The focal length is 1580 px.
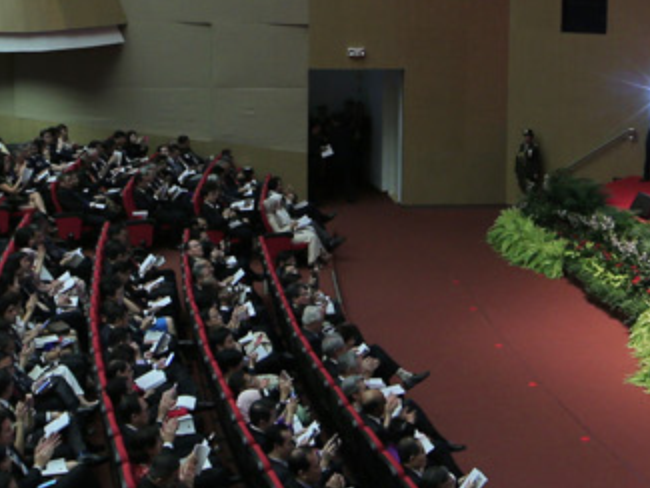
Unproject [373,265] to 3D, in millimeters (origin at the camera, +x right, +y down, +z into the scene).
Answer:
(549, 229, 17723)

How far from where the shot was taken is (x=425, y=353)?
1346 centimetres

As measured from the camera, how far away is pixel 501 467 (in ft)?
33.6

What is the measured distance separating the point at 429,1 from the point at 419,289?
22.9 ft

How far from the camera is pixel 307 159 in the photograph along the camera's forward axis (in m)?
22.7

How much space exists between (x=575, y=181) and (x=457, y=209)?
17.0ft

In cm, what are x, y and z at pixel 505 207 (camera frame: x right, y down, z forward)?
(258, -53, 2249)

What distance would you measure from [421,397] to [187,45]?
36.5 ft

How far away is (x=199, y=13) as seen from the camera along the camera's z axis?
22078 millimetres

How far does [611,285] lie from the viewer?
14693 mm

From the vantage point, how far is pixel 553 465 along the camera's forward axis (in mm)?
10260

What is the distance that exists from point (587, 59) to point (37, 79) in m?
7.58

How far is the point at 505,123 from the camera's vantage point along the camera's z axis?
882 inches

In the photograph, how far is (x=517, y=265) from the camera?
56.9 feet

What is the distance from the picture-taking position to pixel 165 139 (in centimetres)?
2238

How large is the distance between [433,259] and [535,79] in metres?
4.60

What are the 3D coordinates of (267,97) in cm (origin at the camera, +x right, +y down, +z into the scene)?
(-80, -208, 2236)
